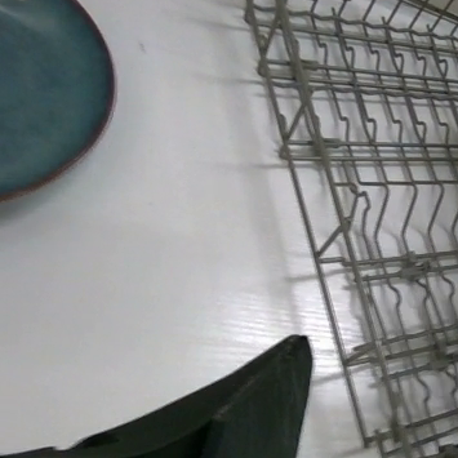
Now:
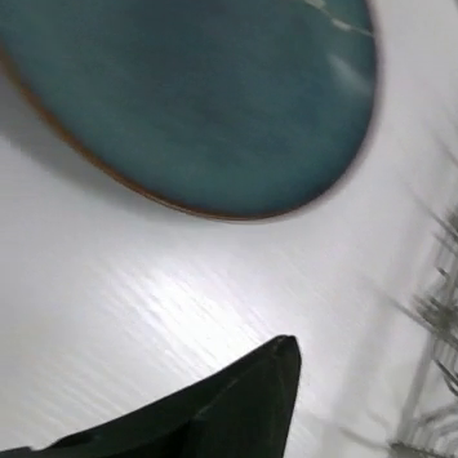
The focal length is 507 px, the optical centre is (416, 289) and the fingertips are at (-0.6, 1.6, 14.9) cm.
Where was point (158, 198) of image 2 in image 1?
out of view
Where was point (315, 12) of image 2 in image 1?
out of view
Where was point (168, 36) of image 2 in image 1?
out of view
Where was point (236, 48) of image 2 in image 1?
out of view
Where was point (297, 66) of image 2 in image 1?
[14, 53]
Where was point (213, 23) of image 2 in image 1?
out of view
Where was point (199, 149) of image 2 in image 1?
out of view
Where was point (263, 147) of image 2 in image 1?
[34, 125]
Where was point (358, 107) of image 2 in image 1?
[85, 43]
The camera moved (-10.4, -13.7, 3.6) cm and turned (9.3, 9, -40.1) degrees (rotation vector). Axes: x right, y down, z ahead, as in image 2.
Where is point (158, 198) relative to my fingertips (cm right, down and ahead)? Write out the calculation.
Same point in image 1: out of view, so can't triangulate
Depth ≈ 24.1 cm
Right of the camera ≈ -12.4 cm
Down from the camera ≈ -4.4 cm
Offset = (right, down, depth) - fingertips = (-12.4, -4.4, 24.1) - (-0.6, 1.6, 14.9) = (-11.8, -6.0, 9.2) cm
Is that point where the fingertips would close? no
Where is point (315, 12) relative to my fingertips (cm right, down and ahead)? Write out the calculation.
Same point in image 1: out of view, so can't triangulate
Depth ≈ 31.6 cm
Right of the camera ≈ -6.4 cm
Down from the camera ≈ -17.5 cm
Offset = (right, down, depth) - fingertips = (-6.4, -17.5, 31.6) - (-0.6, 1.6, 14.9) = (-5.8, -19.1, 16.7) cm
Is that point where the fingertips would close? no
